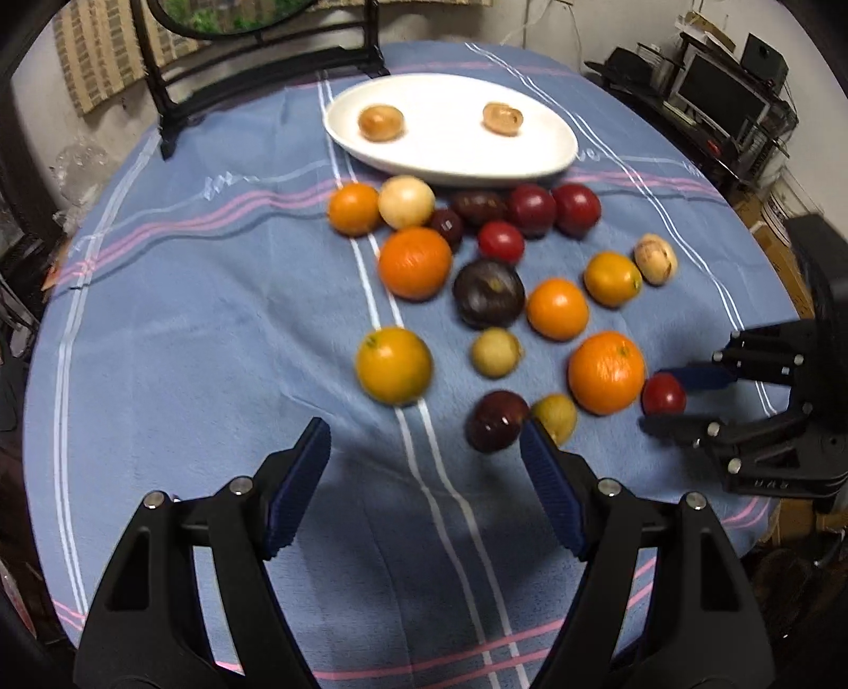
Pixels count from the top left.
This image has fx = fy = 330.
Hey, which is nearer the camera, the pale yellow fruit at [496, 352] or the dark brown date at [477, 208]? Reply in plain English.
The pale yellow fruit.
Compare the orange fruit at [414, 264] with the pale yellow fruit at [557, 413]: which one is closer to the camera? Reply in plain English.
The pale yellow fruit sits closer.
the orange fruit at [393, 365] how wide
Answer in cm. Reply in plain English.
Approximately 3.6 cm.
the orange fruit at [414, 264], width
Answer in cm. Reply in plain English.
About 4.1 cm across.
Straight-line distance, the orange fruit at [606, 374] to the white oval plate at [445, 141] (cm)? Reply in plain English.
Around 25.9 cm, point to point.
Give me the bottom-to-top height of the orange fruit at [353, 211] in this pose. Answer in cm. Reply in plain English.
It's 2.6 cm tall.
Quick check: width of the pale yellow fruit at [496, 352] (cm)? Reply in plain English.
Close to 2.7 cm.
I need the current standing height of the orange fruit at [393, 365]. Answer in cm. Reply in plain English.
It's 3.1 cm tall.
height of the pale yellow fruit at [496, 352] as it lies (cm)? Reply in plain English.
I'd say 1.9 cm.
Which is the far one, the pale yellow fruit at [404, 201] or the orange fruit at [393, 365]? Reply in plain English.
The pale yellow fruit is the farther one.
